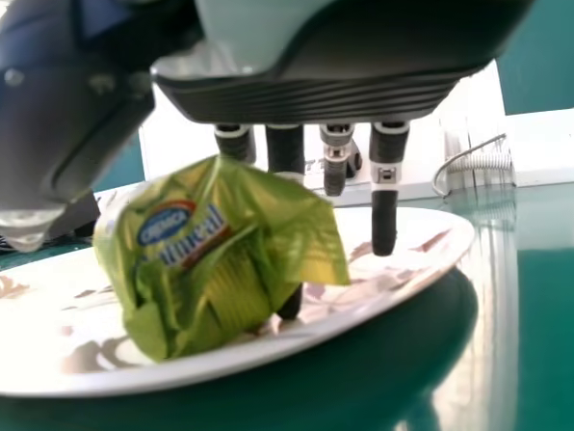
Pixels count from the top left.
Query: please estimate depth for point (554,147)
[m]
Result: 0.381 meters
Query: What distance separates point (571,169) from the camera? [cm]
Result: 35.5 centimeters
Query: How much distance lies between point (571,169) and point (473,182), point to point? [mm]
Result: 152 millimeters
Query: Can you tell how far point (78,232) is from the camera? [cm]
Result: 59.8 centimeters
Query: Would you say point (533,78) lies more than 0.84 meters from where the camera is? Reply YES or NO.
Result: NO
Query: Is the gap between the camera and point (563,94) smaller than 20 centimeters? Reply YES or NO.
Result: NO
